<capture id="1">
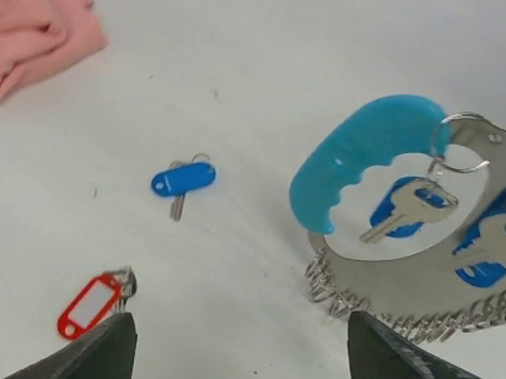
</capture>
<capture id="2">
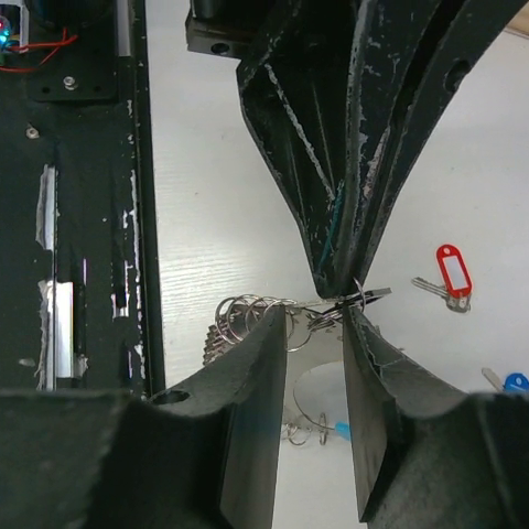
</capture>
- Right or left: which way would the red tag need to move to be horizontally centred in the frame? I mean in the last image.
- left
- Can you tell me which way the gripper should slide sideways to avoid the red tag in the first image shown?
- right
